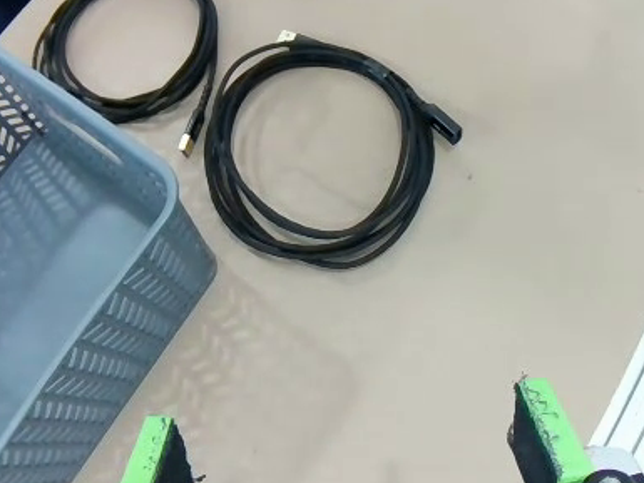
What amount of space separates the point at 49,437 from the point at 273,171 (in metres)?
0.24

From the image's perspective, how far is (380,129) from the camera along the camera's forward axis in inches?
17.08

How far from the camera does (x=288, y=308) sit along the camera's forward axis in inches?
15.78

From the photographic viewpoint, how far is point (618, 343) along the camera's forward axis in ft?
1.23

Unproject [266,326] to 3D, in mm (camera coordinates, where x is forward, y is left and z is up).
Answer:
(399, 37, -57)

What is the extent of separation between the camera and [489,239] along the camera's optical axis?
1.323 feet

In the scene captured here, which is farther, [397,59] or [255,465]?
[397,59]

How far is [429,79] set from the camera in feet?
1.46

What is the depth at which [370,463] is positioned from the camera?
0.37 metres

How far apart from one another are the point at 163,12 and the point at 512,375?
402 mm

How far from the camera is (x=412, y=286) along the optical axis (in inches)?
15.69

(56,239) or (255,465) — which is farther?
(56,239)

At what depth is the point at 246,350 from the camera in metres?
0.40

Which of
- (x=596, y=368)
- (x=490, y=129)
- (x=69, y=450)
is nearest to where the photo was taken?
(x=69, y=450)

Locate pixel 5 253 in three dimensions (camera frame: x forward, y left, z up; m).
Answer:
(0.429, 0.247, -0.010)

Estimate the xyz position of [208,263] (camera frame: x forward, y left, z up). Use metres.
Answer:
(0.385, 0.073, -0.014)

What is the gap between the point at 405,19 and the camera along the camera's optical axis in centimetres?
46.1

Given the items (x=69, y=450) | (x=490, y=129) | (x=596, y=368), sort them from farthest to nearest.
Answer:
(x=490, y=129) > (x=596, y=368) > (x=69, y=450)

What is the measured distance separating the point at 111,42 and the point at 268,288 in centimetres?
26.0

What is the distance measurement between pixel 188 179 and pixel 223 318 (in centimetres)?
10.7

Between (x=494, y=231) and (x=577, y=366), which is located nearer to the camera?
(x=577, y=366)

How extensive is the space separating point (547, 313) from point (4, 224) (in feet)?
1.35

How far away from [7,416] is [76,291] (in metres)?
0.11
